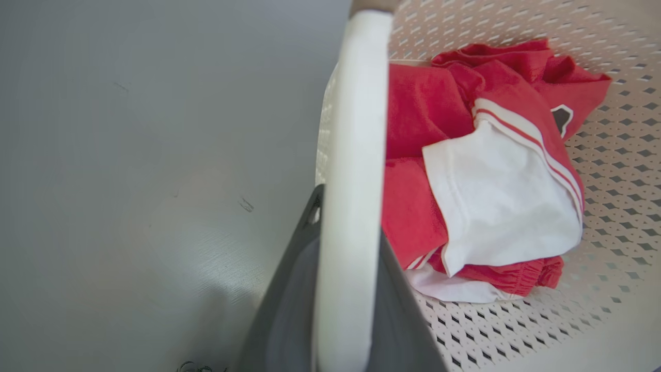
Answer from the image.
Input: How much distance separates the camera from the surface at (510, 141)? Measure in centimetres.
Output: About 13.2 centimetres
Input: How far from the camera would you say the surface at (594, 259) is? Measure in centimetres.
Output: About 19.1 centimetres
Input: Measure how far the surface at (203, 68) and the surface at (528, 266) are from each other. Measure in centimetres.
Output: About 38.7 centimetres
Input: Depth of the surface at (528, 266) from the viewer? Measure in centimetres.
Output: About 17.2 centimetres
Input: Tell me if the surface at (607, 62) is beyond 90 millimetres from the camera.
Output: Yes
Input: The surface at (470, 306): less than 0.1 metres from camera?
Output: No
